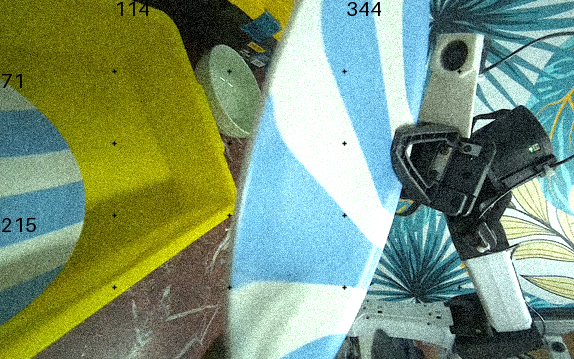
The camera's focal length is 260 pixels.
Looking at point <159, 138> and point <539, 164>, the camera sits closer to point <539, 164>.
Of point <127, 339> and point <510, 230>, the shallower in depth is point <127, 339>.
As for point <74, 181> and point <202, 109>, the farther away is point <202, 109>.
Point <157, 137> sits 15.2 inches from the camera.
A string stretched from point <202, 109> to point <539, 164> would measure 15.4 inches.
